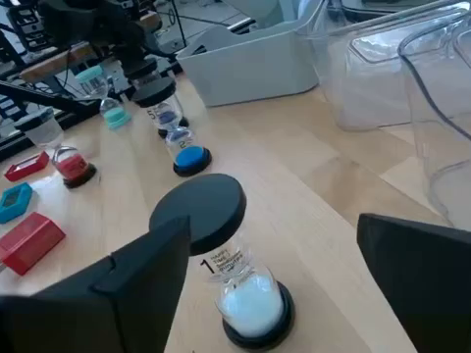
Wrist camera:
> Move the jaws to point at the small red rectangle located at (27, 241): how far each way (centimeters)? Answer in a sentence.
Slide 23.1 centimetres to the left and 11.8 centimetres down.
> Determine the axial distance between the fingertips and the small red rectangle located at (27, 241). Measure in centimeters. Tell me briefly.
About 17.8 centimetres along the axis.
